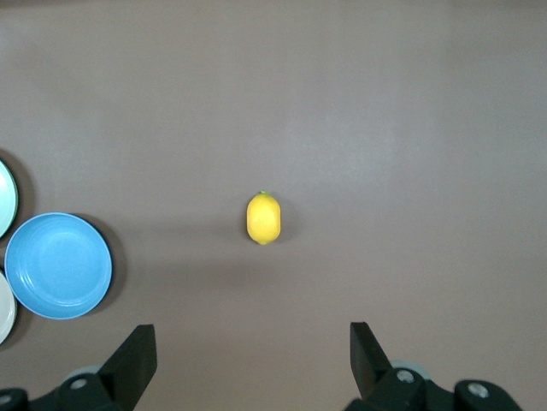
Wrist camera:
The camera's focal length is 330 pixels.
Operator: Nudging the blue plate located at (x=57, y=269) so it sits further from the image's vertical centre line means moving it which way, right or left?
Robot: left
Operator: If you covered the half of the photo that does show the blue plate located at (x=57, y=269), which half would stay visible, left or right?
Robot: right
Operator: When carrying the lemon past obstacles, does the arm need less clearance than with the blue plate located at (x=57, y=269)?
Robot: yes
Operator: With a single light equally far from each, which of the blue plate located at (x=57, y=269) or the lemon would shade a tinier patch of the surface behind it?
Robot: the lemon
